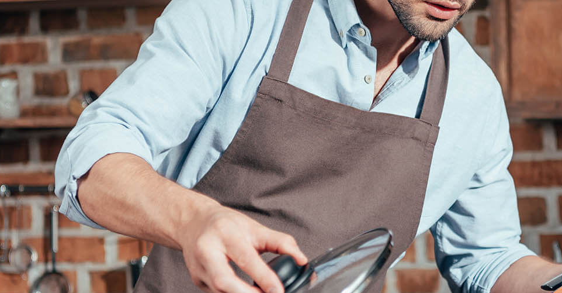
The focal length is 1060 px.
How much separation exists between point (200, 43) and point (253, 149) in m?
0.16

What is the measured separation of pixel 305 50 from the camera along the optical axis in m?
1.48

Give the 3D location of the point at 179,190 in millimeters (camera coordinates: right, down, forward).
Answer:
(-96, 41, 1016)

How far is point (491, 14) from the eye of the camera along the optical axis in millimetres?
2305

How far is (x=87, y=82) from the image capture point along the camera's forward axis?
286 cm

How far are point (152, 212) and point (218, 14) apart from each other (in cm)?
46

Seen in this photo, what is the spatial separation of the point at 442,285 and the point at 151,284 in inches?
50.8

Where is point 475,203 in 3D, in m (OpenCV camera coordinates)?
(0.30, 0.09, 1.62)

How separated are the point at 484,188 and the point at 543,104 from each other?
71cm

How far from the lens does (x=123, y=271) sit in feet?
9.29

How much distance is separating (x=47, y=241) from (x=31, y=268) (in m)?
0.08

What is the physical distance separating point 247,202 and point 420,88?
32 centimetres

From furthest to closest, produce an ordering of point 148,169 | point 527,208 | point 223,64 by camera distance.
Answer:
point 527,208 > point 223,64 > point 148,169

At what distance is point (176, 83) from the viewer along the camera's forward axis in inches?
51.3

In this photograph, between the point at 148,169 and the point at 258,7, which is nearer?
the point at 148,169

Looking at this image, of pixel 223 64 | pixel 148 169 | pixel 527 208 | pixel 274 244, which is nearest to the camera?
pixel 274 244

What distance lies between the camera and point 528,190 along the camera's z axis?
2.57 m

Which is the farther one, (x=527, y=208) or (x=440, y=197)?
(x=527, y=208)

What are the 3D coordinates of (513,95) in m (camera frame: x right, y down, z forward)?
(0.51, -0.11, 2.30)

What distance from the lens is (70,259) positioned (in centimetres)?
288

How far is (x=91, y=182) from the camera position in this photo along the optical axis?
42.7 inches

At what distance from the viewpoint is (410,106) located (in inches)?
60.3
